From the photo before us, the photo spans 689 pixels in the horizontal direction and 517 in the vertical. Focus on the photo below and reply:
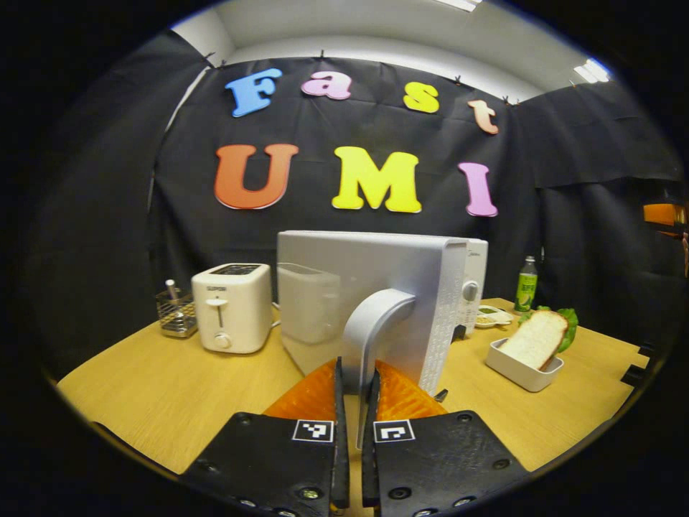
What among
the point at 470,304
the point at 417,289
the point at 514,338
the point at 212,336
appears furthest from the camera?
the point at 470,304

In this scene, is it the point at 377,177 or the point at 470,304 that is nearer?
the point at 470,304

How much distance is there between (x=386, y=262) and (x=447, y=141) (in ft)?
3.338

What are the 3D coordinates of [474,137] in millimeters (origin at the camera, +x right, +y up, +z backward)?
(623, 680, -843)

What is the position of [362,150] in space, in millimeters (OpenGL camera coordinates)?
(63, 487, -817)

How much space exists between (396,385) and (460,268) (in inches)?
3.34

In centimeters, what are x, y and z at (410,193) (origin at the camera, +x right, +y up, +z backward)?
(25.1, 28.7, -83.1)

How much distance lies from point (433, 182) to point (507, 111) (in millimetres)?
927

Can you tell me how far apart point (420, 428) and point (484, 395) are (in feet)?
0.910

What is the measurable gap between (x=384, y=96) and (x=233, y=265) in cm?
102.2

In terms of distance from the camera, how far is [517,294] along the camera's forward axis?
55.6cm

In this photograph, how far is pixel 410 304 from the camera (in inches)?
4.78

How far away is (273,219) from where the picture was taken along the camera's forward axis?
2.518 feet

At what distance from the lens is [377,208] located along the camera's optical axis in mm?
825

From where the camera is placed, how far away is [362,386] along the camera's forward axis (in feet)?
0.349

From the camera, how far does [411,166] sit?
83.2cm

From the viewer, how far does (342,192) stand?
81.1 centimetres

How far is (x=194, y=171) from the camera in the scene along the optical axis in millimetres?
676

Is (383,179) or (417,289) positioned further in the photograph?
(383,179)

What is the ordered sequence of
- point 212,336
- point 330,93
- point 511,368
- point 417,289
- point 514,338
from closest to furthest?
point 417,289 < point 511,368 < point 514,338 < point 212,336 < point 330,93

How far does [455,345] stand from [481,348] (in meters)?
0.059

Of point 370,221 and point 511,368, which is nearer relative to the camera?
point 511,368

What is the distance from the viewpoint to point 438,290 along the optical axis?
114 millimetres
